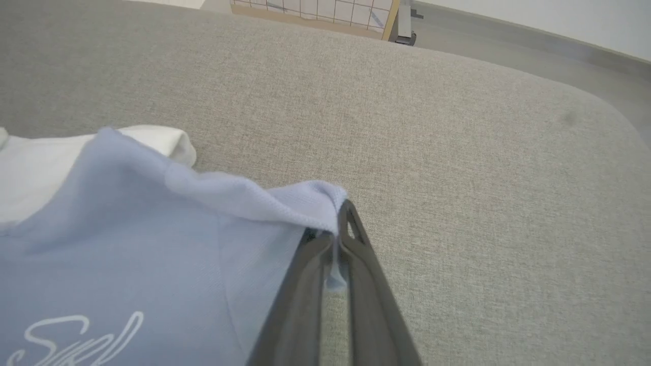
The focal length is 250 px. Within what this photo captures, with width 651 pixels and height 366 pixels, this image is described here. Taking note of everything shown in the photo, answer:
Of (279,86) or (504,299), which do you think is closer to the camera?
(504,299)

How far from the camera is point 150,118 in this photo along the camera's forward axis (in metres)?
0.190

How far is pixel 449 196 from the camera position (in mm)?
187

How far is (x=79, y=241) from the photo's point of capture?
127 millimetres

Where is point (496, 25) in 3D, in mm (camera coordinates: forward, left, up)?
(828, -578, 528)

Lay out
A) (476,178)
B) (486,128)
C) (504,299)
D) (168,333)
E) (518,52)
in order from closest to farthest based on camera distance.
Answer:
(168,333)
(504,299)
(476,178)
(486,128)
(518,52)

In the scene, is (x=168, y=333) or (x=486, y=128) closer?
(x=168, y=333)

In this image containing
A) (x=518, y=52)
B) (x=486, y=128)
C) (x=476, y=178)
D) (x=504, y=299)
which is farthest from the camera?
(x=518, y=52)

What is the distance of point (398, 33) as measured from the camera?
28.52 inches

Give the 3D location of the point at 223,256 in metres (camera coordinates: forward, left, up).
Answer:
(0.131, 0.053, -0.039)

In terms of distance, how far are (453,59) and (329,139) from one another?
19.0 cm

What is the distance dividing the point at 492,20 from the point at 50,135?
1110 mm

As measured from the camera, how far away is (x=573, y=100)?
26.9 centimetres

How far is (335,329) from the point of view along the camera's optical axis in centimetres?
14.2

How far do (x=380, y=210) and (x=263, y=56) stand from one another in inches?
7.07

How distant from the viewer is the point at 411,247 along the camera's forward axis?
16.7 centimetres

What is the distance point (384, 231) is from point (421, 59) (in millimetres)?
198

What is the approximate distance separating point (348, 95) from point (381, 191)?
95 mm

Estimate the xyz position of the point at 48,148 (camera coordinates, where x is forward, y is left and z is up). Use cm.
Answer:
(16.0, 18.6, 2.2)

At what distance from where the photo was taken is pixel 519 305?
160 millimetres

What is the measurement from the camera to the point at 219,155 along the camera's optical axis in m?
0.181

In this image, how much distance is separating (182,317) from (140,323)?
0.021 meters
